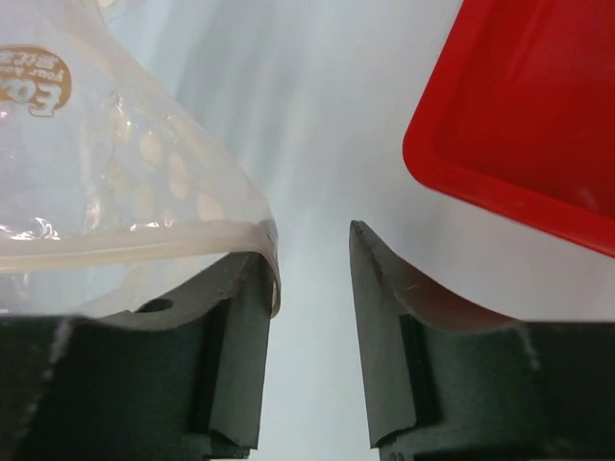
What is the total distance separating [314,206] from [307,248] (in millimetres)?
35

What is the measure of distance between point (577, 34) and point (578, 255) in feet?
0.481

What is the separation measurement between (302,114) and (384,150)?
87 mm

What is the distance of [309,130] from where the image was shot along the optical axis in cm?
32.5

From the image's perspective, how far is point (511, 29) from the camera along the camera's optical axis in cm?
23.1

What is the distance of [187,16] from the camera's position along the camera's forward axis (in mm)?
420

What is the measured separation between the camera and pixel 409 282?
9.1 centimetres

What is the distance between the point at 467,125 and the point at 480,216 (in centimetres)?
6.4

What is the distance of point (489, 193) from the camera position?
186 millimetres

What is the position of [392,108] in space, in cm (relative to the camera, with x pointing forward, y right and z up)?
(29.5, 6.6, 9.5)

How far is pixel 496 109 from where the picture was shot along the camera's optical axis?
0.235m

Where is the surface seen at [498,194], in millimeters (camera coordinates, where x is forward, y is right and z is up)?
(185, 95, 16)

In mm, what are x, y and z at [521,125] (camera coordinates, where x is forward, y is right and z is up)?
(240, 140, 67)

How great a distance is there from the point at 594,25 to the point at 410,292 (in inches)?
10.43

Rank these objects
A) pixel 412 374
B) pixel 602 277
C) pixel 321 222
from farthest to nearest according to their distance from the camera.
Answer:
1. pixel 321 222
2. pixel 602 277
3. pixel 412 374

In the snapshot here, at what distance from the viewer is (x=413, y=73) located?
0.293m

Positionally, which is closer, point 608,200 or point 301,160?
point 608,200

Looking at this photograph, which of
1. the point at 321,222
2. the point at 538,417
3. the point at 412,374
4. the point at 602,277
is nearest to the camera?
the point at 538,417

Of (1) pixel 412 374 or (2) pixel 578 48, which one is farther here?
(2) pixel 578 48

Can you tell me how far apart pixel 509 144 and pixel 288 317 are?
0.206 metres

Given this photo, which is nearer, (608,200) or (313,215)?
(608,200)

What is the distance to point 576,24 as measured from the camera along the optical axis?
239 millimetres

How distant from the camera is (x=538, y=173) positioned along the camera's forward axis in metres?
0.236
